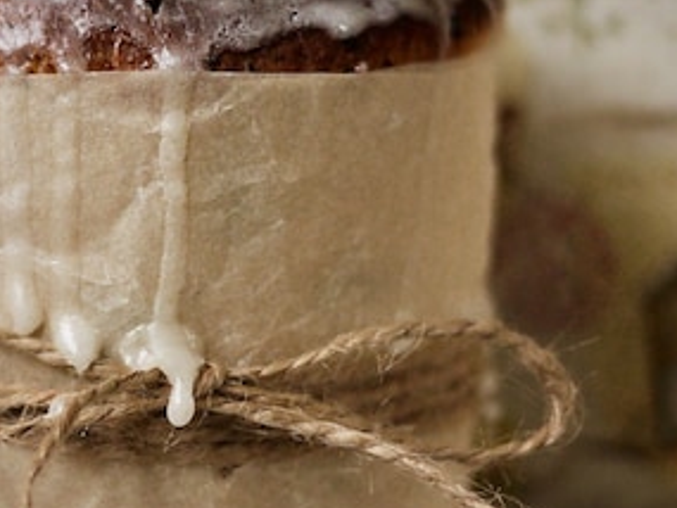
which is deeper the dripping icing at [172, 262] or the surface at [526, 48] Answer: Ranking the dripping icing at [172, 262] and the surface at [526, 48] by depth, the farther comes out as the surface at [526, 48].
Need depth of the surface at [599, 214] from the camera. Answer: The picture puts the surface at [599, 214] at a depth of 460 millimeters.
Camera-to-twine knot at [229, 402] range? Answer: From the viewpoint of this photo, the twine knot at [229, 402] is 361 millimeters away.
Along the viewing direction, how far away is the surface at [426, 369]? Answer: Seen from the camera, the surface at [426, 369] lies at a depth of 385 millimeters.
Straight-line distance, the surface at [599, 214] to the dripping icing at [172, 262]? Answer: The direct distance between the surface at [599, 214] and the dripping icing at [172, 262] works out to 128 millimeters.
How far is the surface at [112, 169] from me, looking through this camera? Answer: Seen from the camera, the surface at [112, 169] lies at a depth of 359 millimeters.
